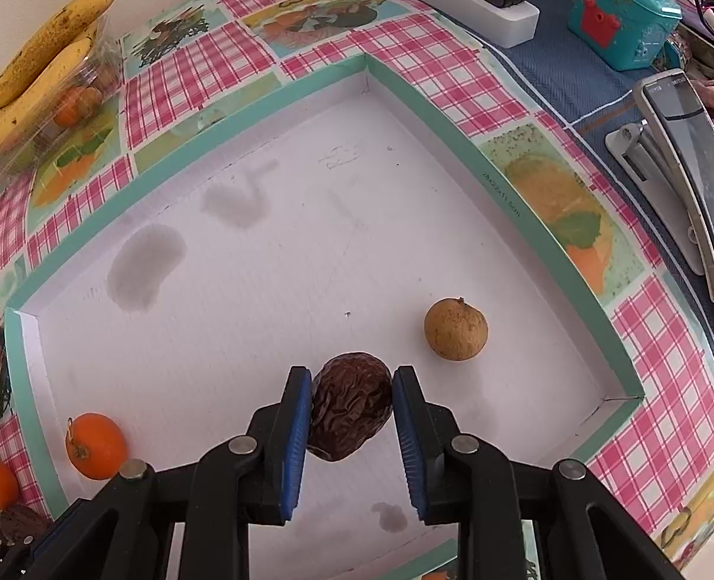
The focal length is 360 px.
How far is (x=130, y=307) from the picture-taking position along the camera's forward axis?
176mm

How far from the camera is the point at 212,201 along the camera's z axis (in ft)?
0.62

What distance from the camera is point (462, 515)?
0.06 meters

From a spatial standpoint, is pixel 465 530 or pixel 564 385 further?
pixel 564 385

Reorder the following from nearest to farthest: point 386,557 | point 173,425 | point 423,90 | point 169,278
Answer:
point 386,557
point 173,425
point 169,278
point 423,90

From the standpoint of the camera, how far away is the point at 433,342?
0.474ft

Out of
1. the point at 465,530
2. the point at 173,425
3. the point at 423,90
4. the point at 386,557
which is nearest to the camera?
the point at 465,530

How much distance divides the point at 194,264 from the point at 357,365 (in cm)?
11.5

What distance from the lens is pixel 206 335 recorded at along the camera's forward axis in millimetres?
168

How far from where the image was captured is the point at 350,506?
14.0cm

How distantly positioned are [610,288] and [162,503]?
20.7 centimetres

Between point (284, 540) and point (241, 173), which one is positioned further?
point (241, 173)

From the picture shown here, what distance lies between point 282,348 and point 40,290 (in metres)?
0.18

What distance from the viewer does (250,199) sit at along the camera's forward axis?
187 mm

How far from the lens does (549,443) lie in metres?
0.14

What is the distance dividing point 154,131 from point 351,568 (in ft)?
0.95

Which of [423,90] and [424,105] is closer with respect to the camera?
[424,105]

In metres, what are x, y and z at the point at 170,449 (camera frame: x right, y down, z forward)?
(-0.093, 0.081, 0.152)

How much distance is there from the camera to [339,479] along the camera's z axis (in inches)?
5.66

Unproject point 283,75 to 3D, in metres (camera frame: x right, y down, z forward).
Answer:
(-0.049, -0.145, 0.210)

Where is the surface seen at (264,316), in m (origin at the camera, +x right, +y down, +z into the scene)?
(-0.044, 0.013, 0.168)

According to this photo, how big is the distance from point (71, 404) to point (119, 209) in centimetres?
12.4

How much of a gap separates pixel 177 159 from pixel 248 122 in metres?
0.04
